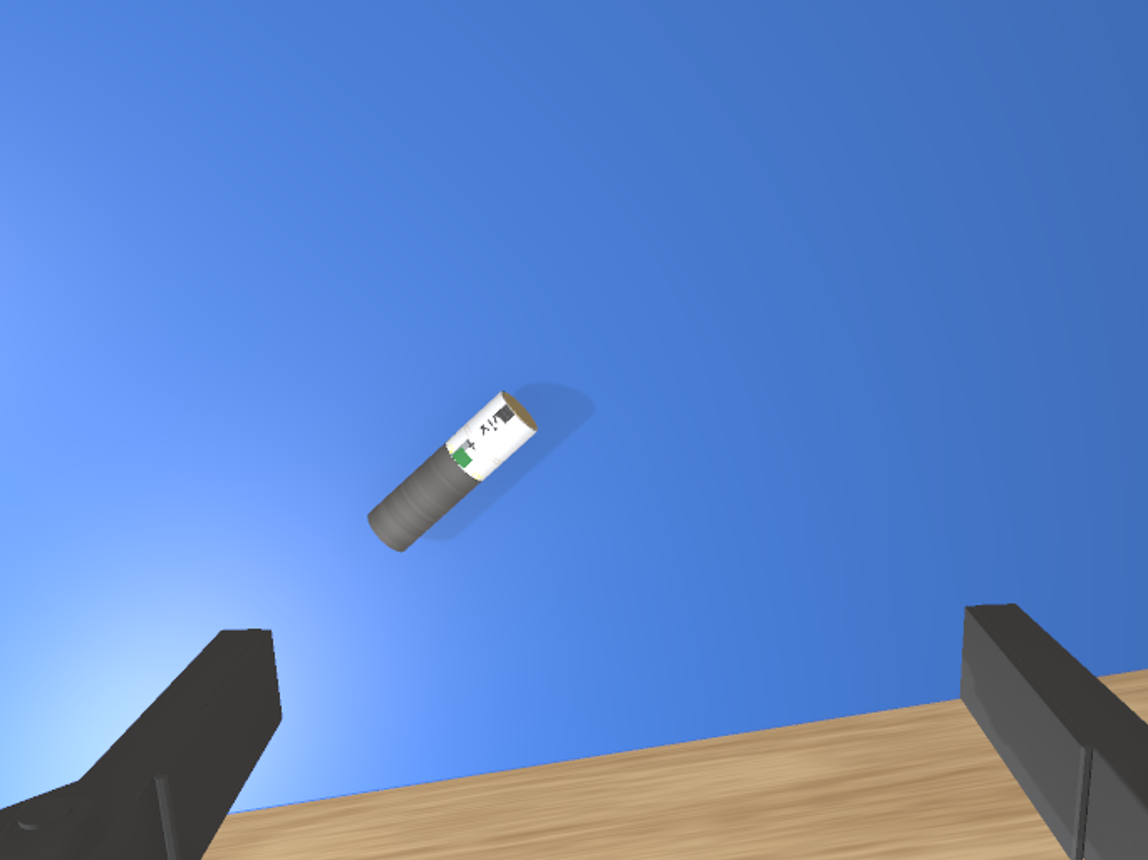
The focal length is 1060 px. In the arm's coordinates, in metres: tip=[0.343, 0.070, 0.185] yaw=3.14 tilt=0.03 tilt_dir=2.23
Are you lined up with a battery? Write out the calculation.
Battery: at (451, 471)
Going straight down, the gripper lands at: (595, 351)
Offset right in the picture: about -0.050 m
Offset up in the picture: about -0.035 m
Picture right, in the arm's axes = (cos(yaw), sin(yaw)) = (cos(3.14), sin(3.14)) = (-1.000, 0.002)
Picture up, in the arm's axes = (-sin(yaw), cos(yaw)) = (-0.002, -1.000)
Move = offset right * picture right + offset up * picture up = -0.050 * (-1.000, 0.002) + (-0.035) * (-0.002, -1.000) = (0.050, 0.035) m
New position = tip + move = (0.343, 0.070) + (0.050, 0.035) = (0.393, 0.105) m
Length of the move = sqrt(0.050^2 + 0.035^2) = 0.061 m
Lined up (within 0.02 m)? 0.061 >= 0.02, so no
